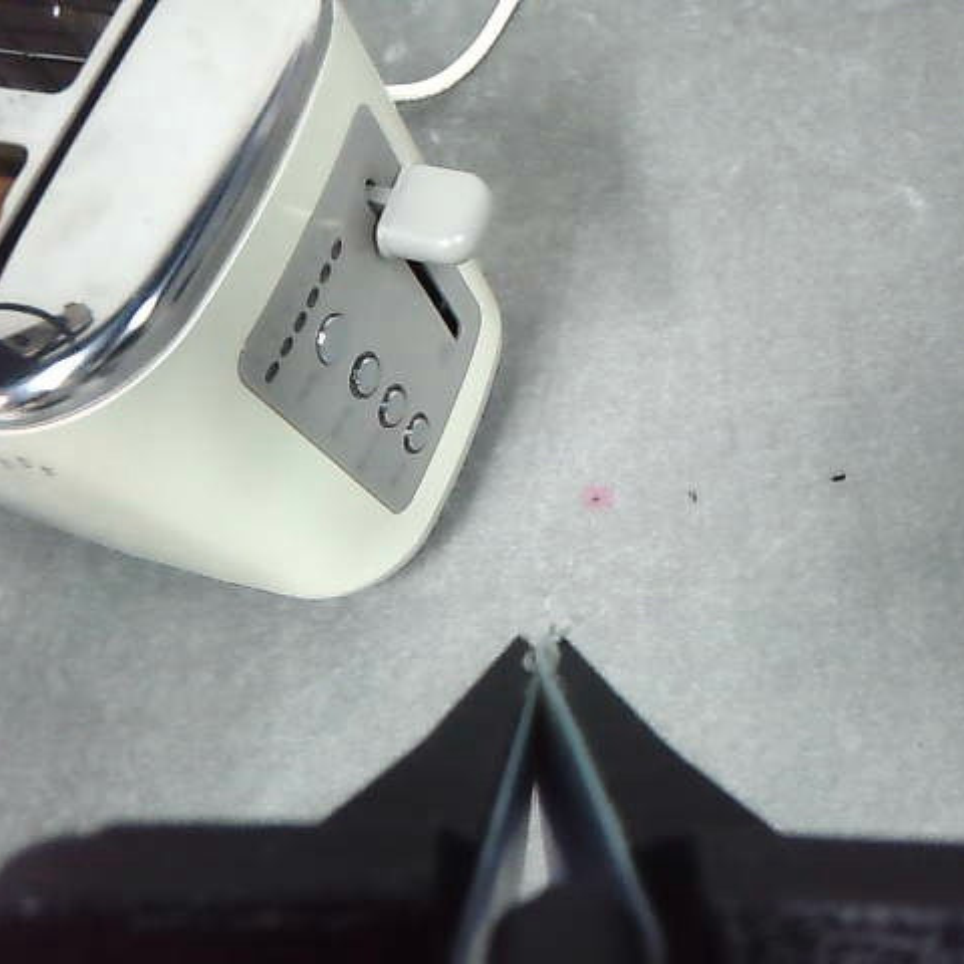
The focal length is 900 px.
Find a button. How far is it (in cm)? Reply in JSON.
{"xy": [434, 211], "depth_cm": 24.4}
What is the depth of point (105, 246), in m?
0.199
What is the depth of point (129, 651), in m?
0.369
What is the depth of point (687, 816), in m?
0.083
